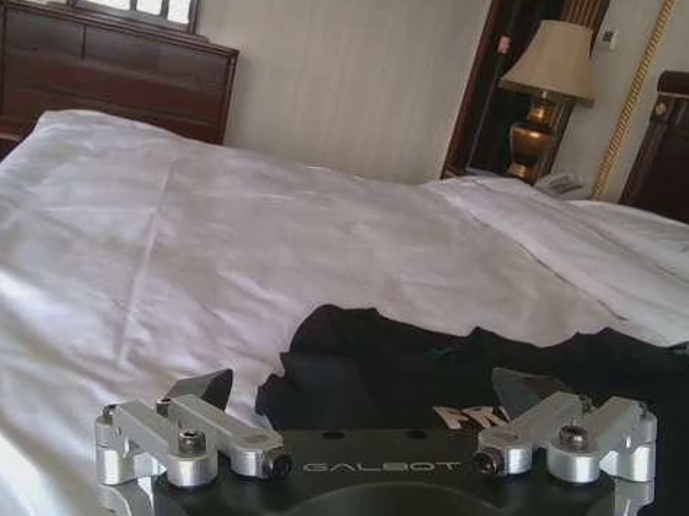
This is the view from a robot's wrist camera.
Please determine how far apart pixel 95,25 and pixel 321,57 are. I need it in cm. 135.8
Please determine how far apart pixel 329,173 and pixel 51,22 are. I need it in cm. 191.1
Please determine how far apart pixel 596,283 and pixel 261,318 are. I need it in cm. 75.2
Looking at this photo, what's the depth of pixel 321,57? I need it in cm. 358.0
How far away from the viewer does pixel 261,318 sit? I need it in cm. 70.1
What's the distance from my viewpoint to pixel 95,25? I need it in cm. 277.6
